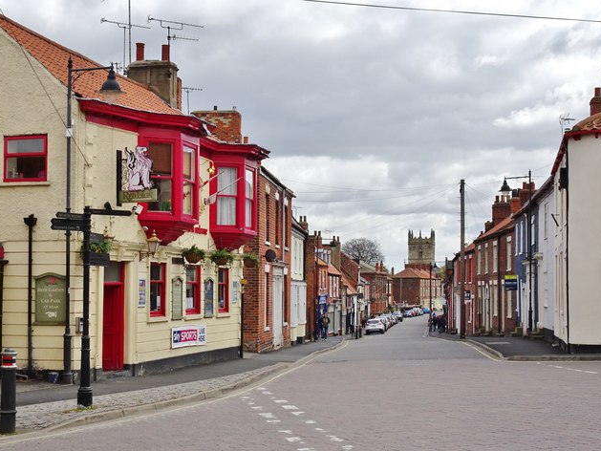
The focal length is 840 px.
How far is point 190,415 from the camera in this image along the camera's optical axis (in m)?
14.1

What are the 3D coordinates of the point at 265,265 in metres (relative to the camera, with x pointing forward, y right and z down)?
(33.37, -1.40, 1.57)

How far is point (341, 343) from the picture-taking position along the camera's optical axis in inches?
1910

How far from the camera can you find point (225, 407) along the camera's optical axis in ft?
49.9

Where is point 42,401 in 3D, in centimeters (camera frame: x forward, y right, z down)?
(1527, -468, 320)

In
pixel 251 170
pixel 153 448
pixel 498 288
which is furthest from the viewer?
pixel 498 288

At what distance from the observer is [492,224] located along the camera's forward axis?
6171cm

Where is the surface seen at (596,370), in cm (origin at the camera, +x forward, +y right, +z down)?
(2253, 792, 387)

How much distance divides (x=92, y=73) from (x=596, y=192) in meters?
17.4

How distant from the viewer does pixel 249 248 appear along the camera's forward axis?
32.2m

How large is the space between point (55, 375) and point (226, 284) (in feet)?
31.8

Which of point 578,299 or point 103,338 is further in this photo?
point 578,299

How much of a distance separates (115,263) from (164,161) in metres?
3.00

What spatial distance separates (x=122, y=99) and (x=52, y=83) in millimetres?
2866

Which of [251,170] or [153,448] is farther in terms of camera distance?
[251,170]

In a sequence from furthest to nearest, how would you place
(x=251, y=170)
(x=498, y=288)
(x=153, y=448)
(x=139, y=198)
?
(x=498, y=288) > (x=251, y=170) > (x=139, y=198) > (x=153, y=448)

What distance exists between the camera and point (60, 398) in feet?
51.8

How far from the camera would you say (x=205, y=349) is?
84.2 feet

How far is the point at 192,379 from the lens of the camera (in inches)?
790

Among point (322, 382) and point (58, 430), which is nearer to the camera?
point (58, 430)

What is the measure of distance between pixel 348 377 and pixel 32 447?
11535 mm

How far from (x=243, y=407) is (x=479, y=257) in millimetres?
49020

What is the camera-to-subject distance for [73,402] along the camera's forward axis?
15087 millimetres
